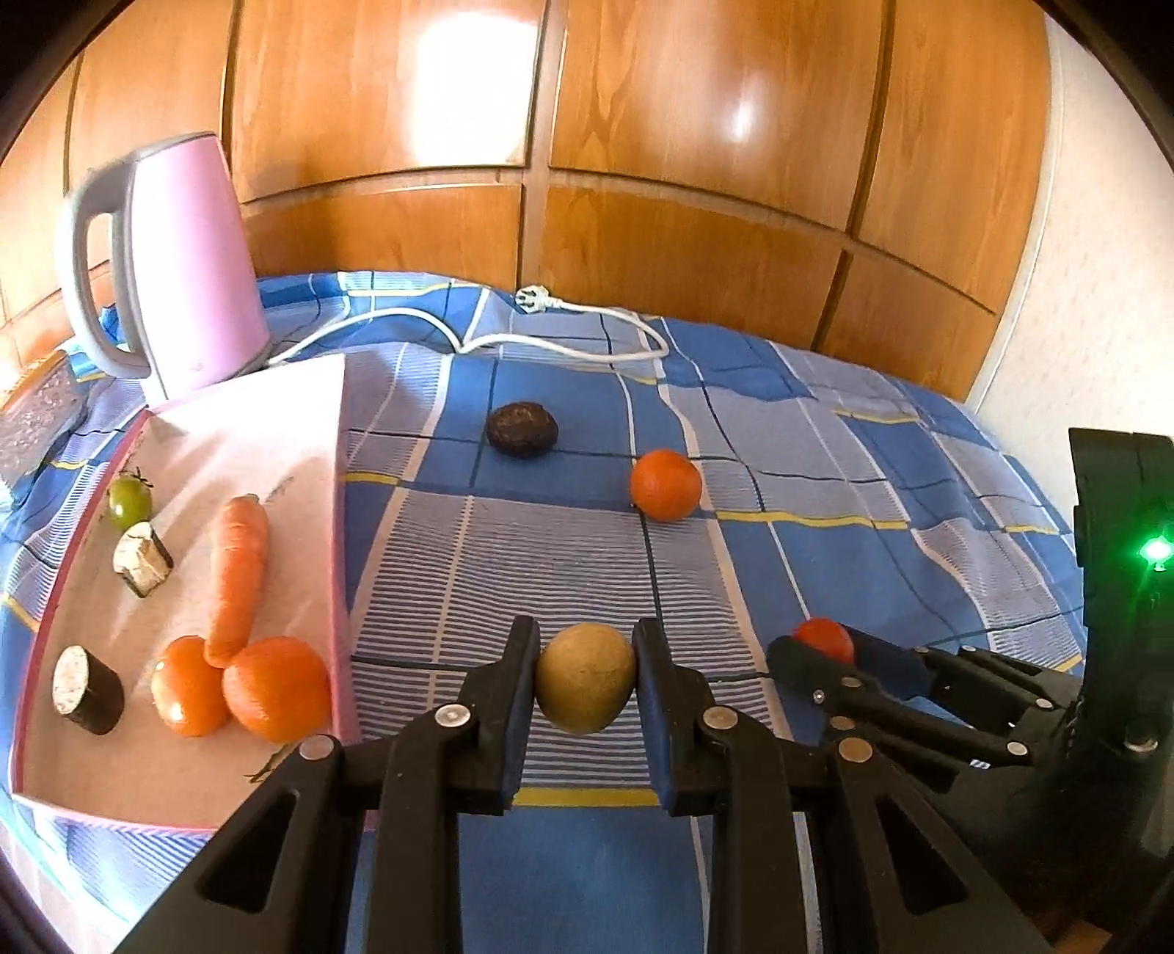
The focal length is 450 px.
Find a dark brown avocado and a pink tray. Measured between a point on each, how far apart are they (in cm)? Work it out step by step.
Dark brown avocado: at (522, 430), depth ≈ 25.8 cm
Pink tray: at (333, 558), depth ≈ 15.0 cm
Offset in the image plane ≈ 8.7 cm
Depth offset = 25.8 - 15.0 = 10.8 cm
Straight-line distance = √(offset in the image plane² + depth offset²) = √(8.7² + 10.8²) = 13.9 cm
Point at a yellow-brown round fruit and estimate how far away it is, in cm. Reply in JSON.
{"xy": [585, 677], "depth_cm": 9.9}
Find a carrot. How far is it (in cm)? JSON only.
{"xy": [239, 577], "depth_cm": 14.3}
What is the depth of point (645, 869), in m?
0.112
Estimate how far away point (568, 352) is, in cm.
32.4
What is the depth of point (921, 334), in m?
0.489
